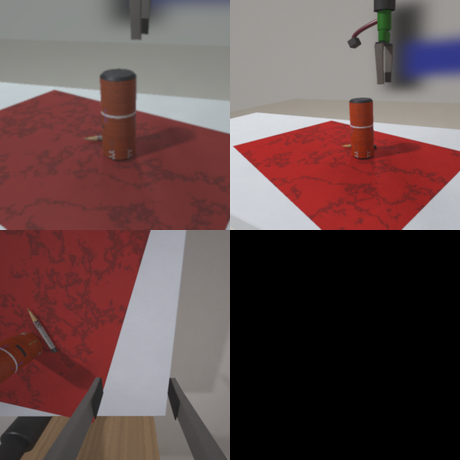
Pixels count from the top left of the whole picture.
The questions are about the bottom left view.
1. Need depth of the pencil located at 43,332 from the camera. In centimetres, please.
roughly 29.5 cm
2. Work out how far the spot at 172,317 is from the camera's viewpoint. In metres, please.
roughly 0.260 m
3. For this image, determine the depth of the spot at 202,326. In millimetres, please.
roughly 856 mm
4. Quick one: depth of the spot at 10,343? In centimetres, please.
roughly 25.5 cm
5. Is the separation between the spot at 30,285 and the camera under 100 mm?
no
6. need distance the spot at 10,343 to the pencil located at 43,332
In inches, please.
roughly 2.2 in
